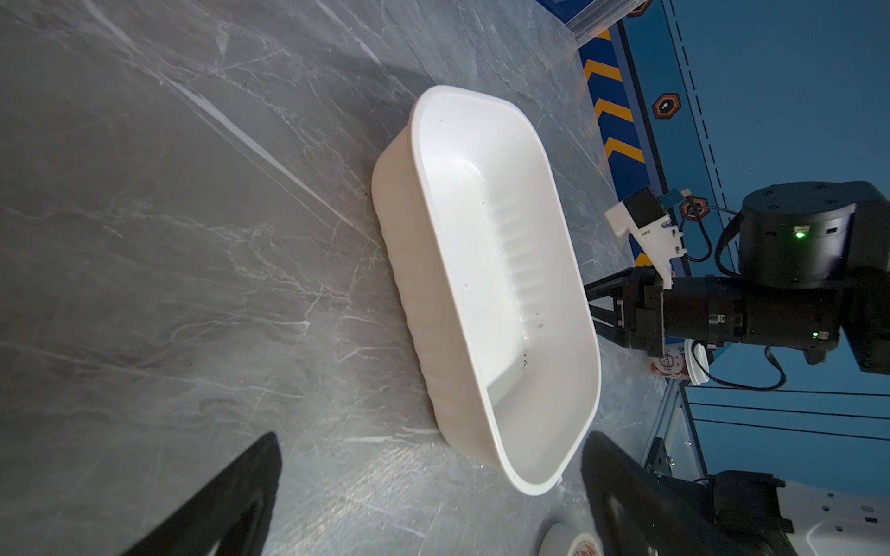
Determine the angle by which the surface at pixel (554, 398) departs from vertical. 11 degrees.
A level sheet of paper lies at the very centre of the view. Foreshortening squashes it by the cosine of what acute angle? 45 degrees.
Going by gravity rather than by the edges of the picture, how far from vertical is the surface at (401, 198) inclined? 11 degrees.
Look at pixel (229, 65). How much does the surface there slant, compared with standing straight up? 90 degrees.
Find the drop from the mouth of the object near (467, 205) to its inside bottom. 0.065 meters.
